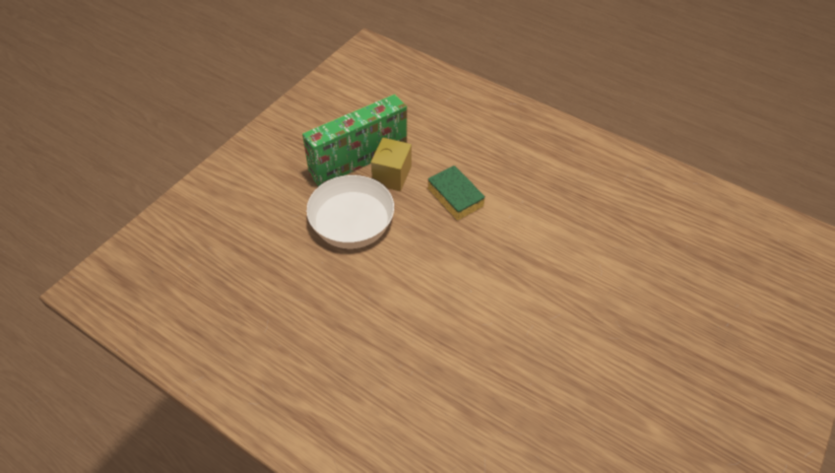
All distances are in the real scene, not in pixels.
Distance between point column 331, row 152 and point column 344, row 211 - 10 centimetres
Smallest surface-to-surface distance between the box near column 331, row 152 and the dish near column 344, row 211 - 2 centimetres
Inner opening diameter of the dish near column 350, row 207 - 14 centimetres
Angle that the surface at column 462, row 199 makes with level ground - 0°
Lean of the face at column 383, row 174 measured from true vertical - 0°
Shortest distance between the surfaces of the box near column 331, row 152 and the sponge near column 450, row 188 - 11 centimetres
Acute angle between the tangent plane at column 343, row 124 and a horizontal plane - 0°
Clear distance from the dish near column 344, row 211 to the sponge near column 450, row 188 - 8 centimetres
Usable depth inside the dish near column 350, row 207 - 3 centimetres
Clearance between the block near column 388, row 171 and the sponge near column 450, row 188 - 4 centimetres
